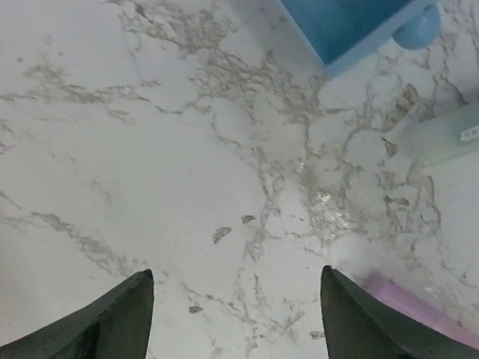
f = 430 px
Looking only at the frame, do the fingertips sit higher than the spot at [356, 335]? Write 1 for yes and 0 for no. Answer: 1
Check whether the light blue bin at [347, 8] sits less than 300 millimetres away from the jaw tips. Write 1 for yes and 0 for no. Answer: 1
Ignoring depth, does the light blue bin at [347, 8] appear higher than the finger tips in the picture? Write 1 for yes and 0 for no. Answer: 1
